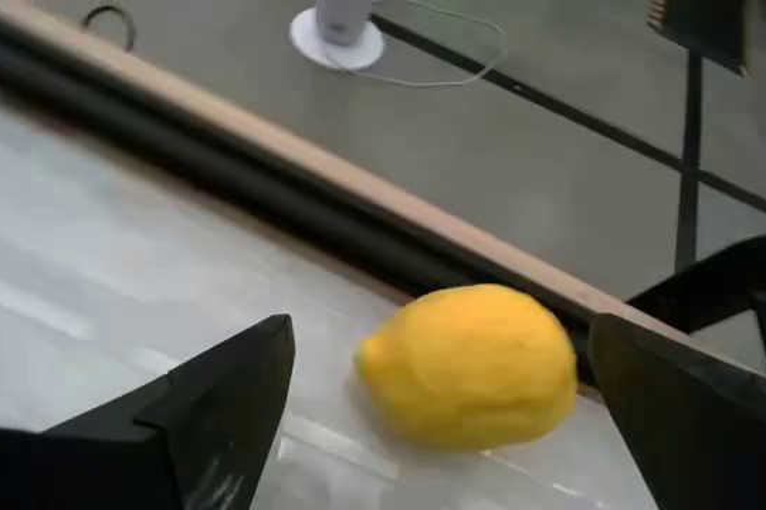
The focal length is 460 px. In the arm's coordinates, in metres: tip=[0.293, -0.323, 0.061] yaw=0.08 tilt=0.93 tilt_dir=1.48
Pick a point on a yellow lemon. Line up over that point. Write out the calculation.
Yellow lemon: at (468, 364)
Going straight down, the gripper lands at: (417, 372)
Gap right in the image ≈ 0.014 m
Gap up in the image ≈ 0.002 m
Image right, in the arm's axes = (cos(yaw), sin(yaw)) = (cos(0.08), sin(0.08)) = (0.997, 0.080)
Image up, in the arm's axes = (-sin(yaw), cos(yaw)) = (-0.080, 0.997)
Move = gap right · image right + gap up · image up = 0.014 · (0.997, 0.080) + 0.002 · (-0.080, 0.997) = (0.014, 0.003) m
Target = tip + move = (0.293, -0.323) + (0.014, 0.003) = (0.307, -0.320) m
Length of the move = √(0.014² + 0.003²) = 0.014 m
Lined up before moving (within 0.02 m)? 0.014 < 0.02, so yes
